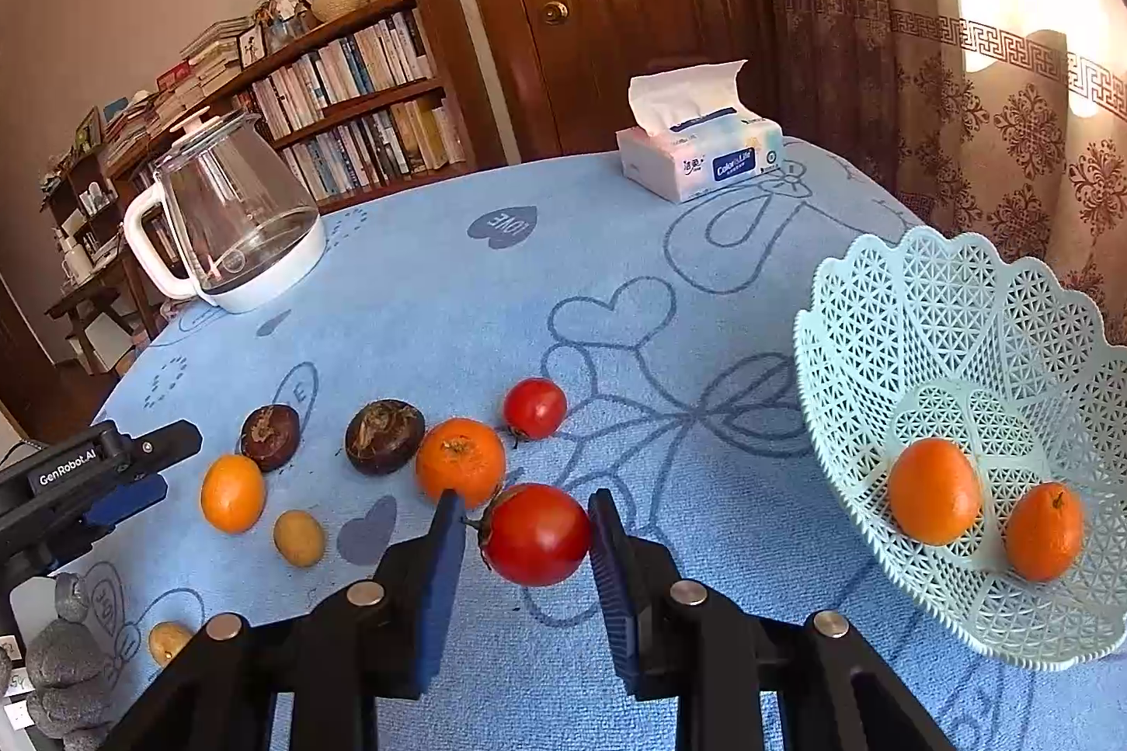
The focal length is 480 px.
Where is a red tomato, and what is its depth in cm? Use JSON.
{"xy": [533, 533], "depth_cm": 10.8}
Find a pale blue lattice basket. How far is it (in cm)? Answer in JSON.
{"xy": [926, 336], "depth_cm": 18.0}
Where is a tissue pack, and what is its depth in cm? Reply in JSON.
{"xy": [693, 140], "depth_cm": 32.7}
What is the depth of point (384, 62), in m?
1.035
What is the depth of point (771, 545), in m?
0.155
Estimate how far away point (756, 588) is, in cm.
14.6
